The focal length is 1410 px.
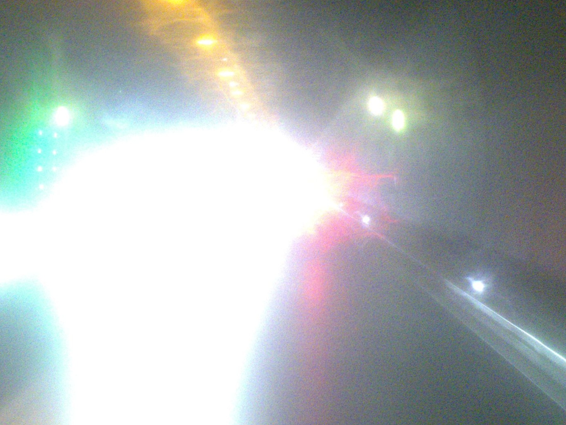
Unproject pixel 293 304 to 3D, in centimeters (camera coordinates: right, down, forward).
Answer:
(20, 170, 2609)

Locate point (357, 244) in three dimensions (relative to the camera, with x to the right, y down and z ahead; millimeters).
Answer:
(1383, 586, 25947)

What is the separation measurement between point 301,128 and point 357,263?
269 cm

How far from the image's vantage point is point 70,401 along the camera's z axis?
943 cm

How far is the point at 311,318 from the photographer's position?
84.9 ft

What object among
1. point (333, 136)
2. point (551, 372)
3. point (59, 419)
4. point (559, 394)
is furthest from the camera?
point (333, 136)

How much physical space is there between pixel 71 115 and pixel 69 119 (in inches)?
5.7

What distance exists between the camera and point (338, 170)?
25.9 metres

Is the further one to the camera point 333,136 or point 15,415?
point 333,136

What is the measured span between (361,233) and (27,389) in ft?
53.8

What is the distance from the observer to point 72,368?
1070 centimetres

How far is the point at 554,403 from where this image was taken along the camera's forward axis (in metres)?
9.07

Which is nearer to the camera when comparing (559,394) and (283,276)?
(559,394)

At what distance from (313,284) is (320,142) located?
8.54ft

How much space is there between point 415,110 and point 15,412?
3235 cm

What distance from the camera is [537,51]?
19.7 m

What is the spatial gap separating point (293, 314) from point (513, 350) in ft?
46.4

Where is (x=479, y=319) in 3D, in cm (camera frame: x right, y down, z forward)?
(198, 107, 1415)

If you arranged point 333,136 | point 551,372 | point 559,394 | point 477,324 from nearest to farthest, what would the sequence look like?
1. point 559,394
2. point 551,372
3. point 477,324
4. point 333,136

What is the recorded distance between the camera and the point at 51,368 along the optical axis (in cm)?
1076

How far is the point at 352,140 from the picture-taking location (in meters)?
25.9

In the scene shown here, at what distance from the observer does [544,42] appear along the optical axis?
64.1ft

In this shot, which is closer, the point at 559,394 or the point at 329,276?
the point at 559,394
